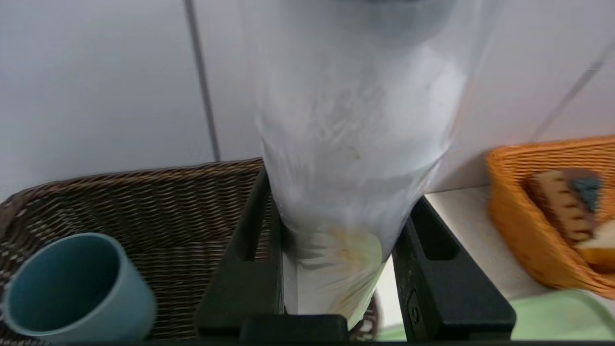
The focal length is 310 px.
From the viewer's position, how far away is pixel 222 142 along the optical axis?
12.01 inches

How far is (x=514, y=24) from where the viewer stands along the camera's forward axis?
283 millimetres

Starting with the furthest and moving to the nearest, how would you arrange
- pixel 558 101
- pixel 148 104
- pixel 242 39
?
pixel 558 101
pixel 148 104
pixel 242 39

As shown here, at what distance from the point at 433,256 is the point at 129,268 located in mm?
224

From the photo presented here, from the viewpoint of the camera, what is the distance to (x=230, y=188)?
1.078 feet

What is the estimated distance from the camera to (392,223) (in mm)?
110

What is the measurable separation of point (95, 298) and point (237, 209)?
0.517ft

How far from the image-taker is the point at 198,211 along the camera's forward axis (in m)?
0.340

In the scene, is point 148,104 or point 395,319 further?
point 395,319

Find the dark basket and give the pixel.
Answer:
(191, 178)

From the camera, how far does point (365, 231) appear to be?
0.108m

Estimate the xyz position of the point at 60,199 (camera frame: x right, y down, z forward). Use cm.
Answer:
(-23.3, 2.5, 29.0)

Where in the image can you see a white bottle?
[355,143]

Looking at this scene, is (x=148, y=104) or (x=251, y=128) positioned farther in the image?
(x=251, y=128)

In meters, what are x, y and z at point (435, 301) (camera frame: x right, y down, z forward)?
(0.035, 0.035, 0.085)

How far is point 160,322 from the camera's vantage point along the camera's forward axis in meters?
0.307

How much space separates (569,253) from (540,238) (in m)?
0.026

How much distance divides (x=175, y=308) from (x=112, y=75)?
0.751ft

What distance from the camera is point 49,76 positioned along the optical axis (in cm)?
22.4

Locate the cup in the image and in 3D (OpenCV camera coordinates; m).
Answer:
(80, 289), at (-0.200, 0.102, 0.270)
